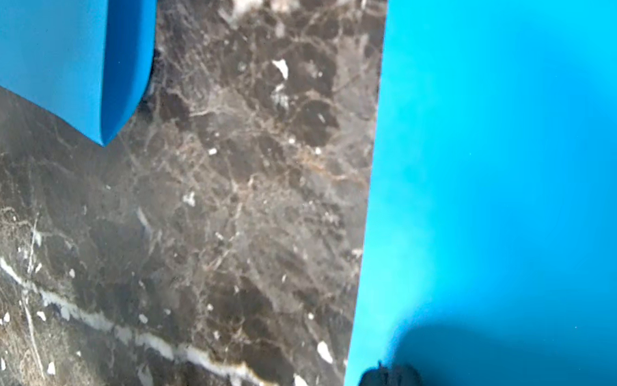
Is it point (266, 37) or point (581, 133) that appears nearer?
point (581, 133)

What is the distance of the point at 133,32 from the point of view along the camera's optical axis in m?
0.142

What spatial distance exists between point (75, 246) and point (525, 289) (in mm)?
182

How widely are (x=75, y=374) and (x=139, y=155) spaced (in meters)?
0.109

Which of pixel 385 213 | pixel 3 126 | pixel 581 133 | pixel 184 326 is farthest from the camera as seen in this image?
pixel 3 126

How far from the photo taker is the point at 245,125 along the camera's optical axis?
0.402 ft

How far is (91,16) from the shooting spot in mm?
146

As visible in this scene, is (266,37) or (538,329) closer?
(538,329)

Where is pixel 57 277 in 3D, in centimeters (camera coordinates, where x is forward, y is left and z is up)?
(22.3, 10.3, -3.1)

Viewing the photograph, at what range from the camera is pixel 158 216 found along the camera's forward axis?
16.0cm

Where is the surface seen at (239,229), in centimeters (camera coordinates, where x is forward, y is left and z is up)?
(13.1, 1.7, -0.8)

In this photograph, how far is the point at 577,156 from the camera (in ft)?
0.218

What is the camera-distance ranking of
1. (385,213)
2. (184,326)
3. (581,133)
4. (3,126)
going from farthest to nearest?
(3,126), (184,326), (385,213), (581,133)

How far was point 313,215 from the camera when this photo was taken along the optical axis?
11.1 centimetres

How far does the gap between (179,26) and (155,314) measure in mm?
89

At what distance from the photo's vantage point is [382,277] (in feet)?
0.322

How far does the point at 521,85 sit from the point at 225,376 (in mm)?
115

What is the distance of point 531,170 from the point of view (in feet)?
0.236

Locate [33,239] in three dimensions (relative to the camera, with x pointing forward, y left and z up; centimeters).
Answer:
(23.7, 12.1, -1.7)

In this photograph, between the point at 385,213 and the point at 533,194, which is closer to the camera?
the point at 533,194

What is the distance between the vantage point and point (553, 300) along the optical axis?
7.3 cm

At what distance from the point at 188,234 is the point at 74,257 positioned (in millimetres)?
84

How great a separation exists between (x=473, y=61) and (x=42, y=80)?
16.3 centimetres
